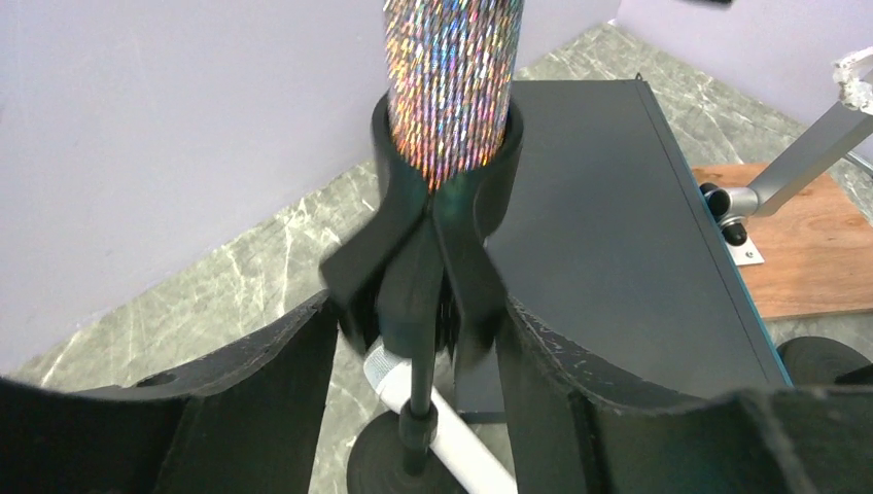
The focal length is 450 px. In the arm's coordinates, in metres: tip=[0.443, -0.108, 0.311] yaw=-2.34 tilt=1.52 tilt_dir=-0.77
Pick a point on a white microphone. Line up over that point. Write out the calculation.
White microphone: at (459, 448)
Where the gripper would land: (417, 301)
Gap right in the image ≈ 0.029 m
Gap up in the image ≈ 0.007 m, after correcting for the viewing angle (in raw pixels, the point is below the landing spot)
Image right, in the arm's axes = (cos(yaw), sin(yaw)) = (cos(-2.34), sin(-2.34)) = (-0.696, -0.718)
Image up, in the arm's axes = (-sin(yaw), cos(yaw)) = (0.718, -0.696)
Move = gap right × image right + gap up × image up = 0.029 × (-0.696, -0.718) + 0.007 × (0.718, -0.696) = (-0.015, -0.026) m
Target = tip + move = (0.443, -0.108) + (-0.015, -0.026) = (0.428, -0.134) m
Distance to move = √((-0.015)² + (-0.026)²) = 0.030 m
Already lined up (within 0.02 m)? 0.030 ≥ 0.02, so no
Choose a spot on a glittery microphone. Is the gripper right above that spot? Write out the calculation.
Glittery microphone: at (453, 36)
Where the gripper would land: (417, 301)
Gap right in the image ≈ 0.009 m
Gap up in the image ≈ 0.038 m
Image right, in the arm's axes = (cos(yaw), sin(yaw)) = (cos(-2.34), sin(-2.34)) = (-0.696, -0.718)
Image up, in the arm's axes = (-sin(yaw), cos(yaw)) = (0.718, -0.696)
Move = gap right × image right + gap up × image up = 0.009 × (-0.696, -0.718) + 0.038 × (0.718, -0.696) = (0.021, -0.033) m
Target = tip + move = (0.443, -0.108) + (0.021, -0.033) = (0.464, -0.141) m
Distance to move = √(0.021² + (-0.033)²) = 0.039 m
Lined up (within 0.02 m)? 0.039 ≥ 0.02, so no
